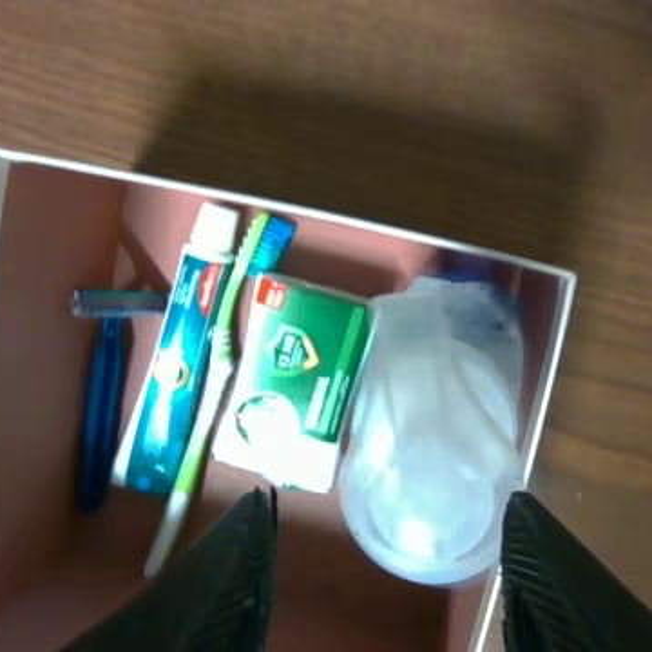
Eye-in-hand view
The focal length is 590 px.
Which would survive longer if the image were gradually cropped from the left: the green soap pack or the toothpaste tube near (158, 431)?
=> the green soap pack
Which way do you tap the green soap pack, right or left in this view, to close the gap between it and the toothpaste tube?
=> left
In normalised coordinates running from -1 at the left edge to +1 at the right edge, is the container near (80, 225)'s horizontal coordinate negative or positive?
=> negative
